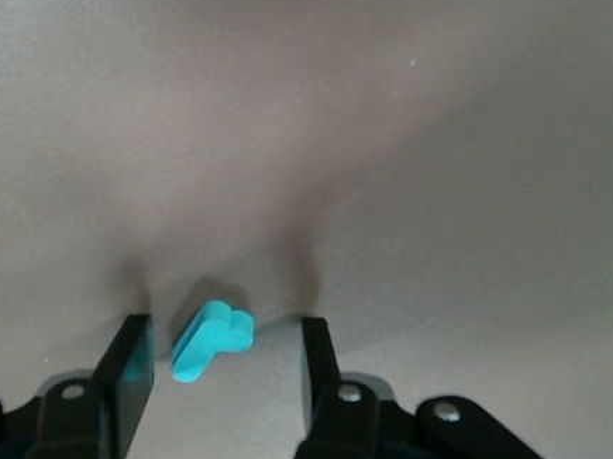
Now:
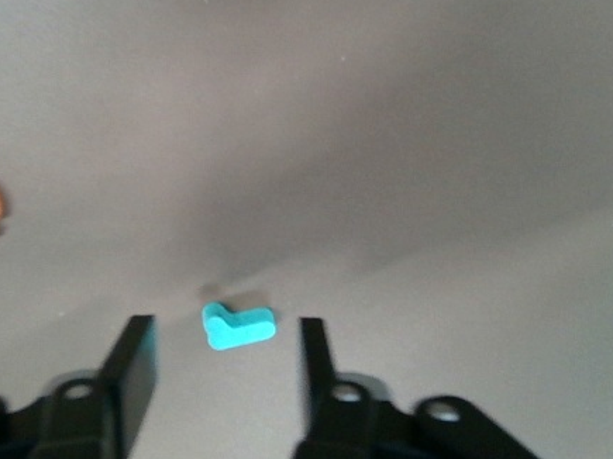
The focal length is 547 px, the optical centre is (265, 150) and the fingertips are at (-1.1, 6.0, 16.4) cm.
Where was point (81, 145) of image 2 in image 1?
[70, 159]
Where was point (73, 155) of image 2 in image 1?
[62, 171]
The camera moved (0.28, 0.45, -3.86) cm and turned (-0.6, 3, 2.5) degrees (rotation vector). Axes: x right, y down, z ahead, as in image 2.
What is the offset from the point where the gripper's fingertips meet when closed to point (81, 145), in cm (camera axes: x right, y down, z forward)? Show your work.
In image 1: (70, 159)
Lens distortion: small
With the camera's turn undone = (70, 159) rotated by (0.6, -3, -2.5) degrees = (38, 163)
Disparity in x = 38 - 81 = -43 px
Pixels from centre = 38 - 265 = -227 px
Depth = (focal length · move right - pixels from centre · move ahead) / disparity = (547 · 0.28 - (-227) · (-3.86)) / (-43) = (153.16 - 876.22) / (-43) = -723.06 / (-43) = 16.8 cm
Right of the camera = (x - centre x) · depth / focal length = (81 - 265) · 16.8 / 547 = -5.7 cm
Down from the camera = (y - centre y) · depth / focal length = (145 - 150) · 16.8 / 547 = -0.2 cm
From the fingertips = (right, down, depth) - fingertips = (-5.7, -0.2, 16.8) - (-1.1, 6.0, 16.4) = (-4.6, -6.2, 0.4) cm
Between the fingers? no
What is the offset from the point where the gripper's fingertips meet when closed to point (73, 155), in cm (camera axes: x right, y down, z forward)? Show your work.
In image 1: (62, 171)
Lens distortion: small
With the camera's turn undone = (62, 171) rotated by (0.6, -3, -2.5) degrees = (30, 175)
Disparity in x = 30 - 73 = -43 px
Pixels from centre = 30 - 265 = -235 px
Depth = (focal length · move right - pixels from centre · move ahead) / disparity = (547 · 0.28 - (-235) · (-3.86)) / (-43) = (153.16 - 907.1) / (-43) = -753.94 / (-43) = 17.5 cm
Right of the camera = (x - centre x) · depth / focal length = (73 - 265) · 17.5 / 547 = -6.1 cm
Down from the camera = (y - centre y) · depth / focal length = (155 - 150) · 17.5 / 547 = 0.2 cm
From the fingertips = (right, down, depth) - fingertips = (-6.1, 0.2, 17.5) - (-1.1, 6.0, 16.4) = (-5.0, -5.8, 1.1) cm
Between the fingers? no
